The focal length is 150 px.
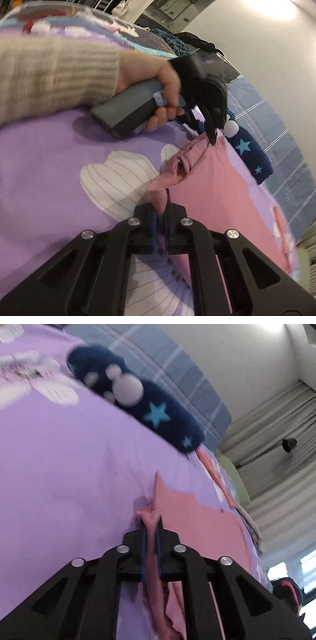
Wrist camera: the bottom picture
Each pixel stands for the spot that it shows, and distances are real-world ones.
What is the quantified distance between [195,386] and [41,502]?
1134 millimetres

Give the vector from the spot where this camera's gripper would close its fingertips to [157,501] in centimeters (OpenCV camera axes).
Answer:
(0.5, -1.4, 2.9)

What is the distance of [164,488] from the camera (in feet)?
0.633

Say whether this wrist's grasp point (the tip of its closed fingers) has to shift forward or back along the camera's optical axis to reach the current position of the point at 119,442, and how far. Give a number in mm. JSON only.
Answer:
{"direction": "forward", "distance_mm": 51}

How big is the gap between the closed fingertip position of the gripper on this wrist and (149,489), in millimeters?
54

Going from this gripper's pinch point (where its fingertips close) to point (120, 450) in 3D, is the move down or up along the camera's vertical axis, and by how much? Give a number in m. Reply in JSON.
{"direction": "up", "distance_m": 0.073}

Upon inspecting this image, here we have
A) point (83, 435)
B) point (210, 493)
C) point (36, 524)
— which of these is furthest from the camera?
point (210, 493)

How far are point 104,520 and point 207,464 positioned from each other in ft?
1.712

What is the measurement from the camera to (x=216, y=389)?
1133mm

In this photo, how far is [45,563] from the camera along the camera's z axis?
0.058 meters

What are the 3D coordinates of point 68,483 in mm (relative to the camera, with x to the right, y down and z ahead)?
(-68, 1, 99)

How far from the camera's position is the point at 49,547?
6.6 centimetres

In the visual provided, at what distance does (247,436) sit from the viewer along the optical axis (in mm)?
1420

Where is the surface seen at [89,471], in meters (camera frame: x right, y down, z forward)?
(-0.060, -0.009, 0.121)

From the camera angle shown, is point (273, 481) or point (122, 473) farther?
point (273, 481)

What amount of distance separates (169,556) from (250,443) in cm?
169.0

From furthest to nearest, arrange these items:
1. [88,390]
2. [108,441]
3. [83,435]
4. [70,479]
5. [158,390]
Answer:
[158,390], [88,390], [108,441], [83,435], [70,479]

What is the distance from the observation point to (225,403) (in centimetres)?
129.7

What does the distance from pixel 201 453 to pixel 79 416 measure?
51.9cm

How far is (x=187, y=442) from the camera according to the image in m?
0.329

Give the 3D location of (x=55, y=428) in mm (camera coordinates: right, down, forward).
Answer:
(-96, -51, 112)

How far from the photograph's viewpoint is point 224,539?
263 mm

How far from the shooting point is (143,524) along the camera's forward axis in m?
0.113

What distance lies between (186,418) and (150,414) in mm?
84

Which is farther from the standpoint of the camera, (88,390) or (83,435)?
(88,390)

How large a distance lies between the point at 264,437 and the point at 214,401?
2.382ft

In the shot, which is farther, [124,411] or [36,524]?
[124,411]
